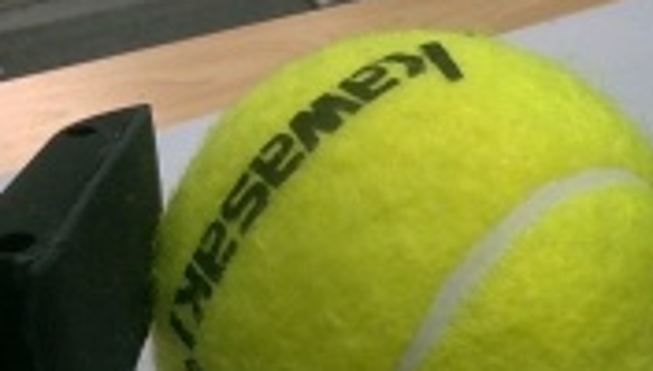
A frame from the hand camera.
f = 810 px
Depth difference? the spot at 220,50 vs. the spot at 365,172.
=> About 0.443 m
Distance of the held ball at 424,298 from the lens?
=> About 0.065 m
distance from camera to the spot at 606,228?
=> About 0.070 m
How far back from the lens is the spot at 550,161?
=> About 0.071 m
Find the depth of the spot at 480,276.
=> About 0.065 m
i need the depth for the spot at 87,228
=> About 0.081 m
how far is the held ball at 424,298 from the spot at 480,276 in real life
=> About 0.005 m
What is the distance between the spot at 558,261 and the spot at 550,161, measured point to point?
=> About 0.009 m
